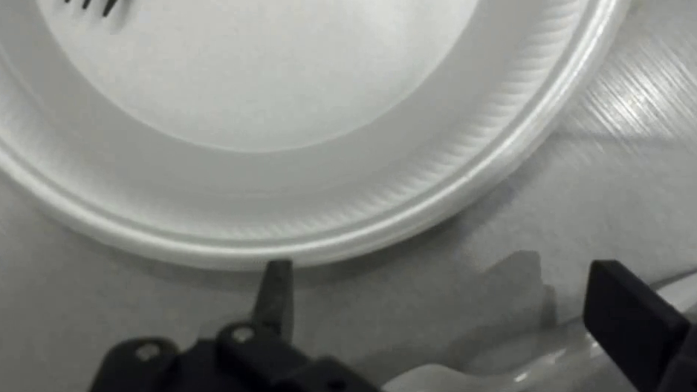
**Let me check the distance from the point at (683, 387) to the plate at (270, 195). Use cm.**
Approximately 11.7 centimetres.

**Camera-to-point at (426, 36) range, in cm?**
Approximately 17.6 centimetres.

